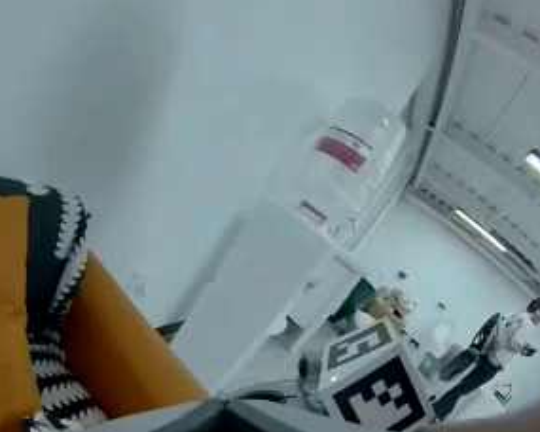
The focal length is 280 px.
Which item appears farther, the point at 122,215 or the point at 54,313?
the point at 122,215

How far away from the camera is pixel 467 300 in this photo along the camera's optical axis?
4689mm

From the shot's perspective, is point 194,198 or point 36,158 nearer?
point 36,158

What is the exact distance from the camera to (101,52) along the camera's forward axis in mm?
459

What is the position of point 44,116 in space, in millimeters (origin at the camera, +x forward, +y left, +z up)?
(426, 409, 204)

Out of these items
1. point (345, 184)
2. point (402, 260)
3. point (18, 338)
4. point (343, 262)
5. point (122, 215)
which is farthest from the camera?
point (402, 260)

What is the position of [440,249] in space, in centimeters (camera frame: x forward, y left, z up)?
(494.4, -314.3, -52.6)

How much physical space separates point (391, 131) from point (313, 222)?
17.53 inches

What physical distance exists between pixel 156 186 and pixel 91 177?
192 mm

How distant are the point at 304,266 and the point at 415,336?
16.368 feet

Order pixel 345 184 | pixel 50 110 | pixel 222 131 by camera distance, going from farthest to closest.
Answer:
pixel 345 184, pixel 222 131, pixel 50 110

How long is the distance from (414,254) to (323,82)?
186.45 inches

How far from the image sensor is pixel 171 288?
3.384ft

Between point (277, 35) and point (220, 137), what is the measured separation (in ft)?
1.157

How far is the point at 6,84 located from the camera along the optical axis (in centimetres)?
34.2

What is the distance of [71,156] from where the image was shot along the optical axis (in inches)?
20.04

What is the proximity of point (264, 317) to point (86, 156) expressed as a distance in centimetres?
78.6

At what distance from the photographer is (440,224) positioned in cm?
500.5

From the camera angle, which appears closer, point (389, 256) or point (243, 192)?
point (243, 192)

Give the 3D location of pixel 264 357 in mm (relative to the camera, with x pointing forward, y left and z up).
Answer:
(1733, 18, -930)

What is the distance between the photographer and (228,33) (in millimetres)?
674

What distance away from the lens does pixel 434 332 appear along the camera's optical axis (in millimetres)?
4672

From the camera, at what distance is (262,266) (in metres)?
0.988
